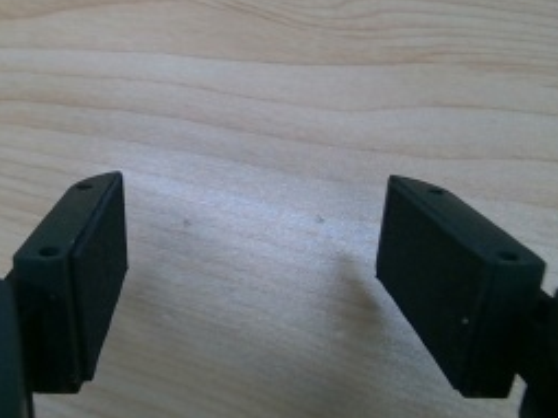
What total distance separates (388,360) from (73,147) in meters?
0.094

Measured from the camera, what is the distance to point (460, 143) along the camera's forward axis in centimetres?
13.7

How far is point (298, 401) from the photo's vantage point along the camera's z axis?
0.104m

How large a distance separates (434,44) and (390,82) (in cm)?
2.1

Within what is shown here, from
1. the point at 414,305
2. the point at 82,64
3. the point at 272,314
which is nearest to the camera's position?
the point at 414,305

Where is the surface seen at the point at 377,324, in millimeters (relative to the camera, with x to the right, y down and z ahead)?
(22, 26, 113)

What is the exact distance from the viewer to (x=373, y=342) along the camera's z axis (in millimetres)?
112

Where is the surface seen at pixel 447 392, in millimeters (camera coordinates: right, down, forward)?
(36, 40, 110)

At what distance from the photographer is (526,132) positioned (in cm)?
14.1

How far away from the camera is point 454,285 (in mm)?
79

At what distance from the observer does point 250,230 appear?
0.387 ft

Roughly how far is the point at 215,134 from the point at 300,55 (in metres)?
0.038

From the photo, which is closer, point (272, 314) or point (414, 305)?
point (414, 305)

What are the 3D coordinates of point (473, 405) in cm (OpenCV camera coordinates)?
(4.1, 4.2, 10.9)

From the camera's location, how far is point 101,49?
13.5cm

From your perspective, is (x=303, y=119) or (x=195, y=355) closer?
(x=195, y=355)

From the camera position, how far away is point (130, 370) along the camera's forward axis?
101mm

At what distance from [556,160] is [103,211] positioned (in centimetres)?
12.1

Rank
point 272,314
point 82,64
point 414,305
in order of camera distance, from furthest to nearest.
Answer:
point 82,64, point 272,314, point 414,305

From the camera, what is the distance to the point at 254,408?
0.336 ft

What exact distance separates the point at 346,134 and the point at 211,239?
0.157 feet

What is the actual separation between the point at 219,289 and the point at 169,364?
0.066 feet
